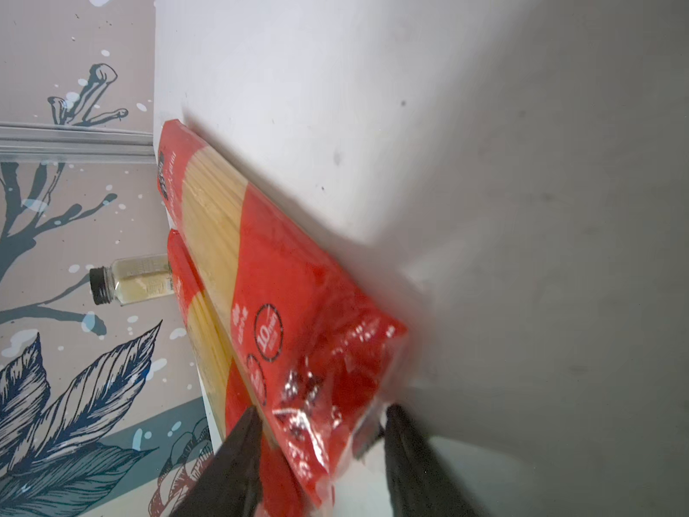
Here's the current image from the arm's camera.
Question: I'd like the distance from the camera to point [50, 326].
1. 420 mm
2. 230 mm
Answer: 1

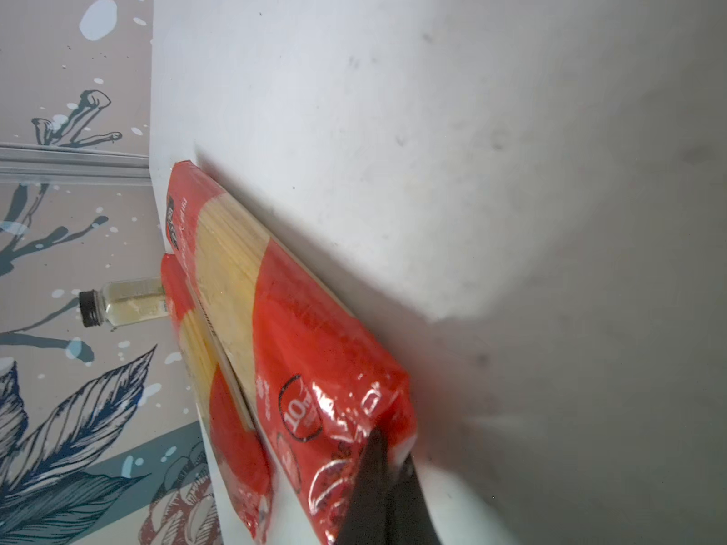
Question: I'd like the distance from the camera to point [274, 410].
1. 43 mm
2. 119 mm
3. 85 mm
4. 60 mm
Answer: 2

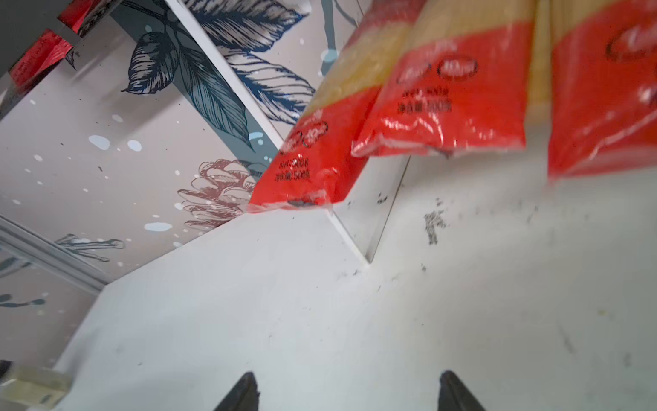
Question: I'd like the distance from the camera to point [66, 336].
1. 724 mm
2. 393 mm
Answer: 1

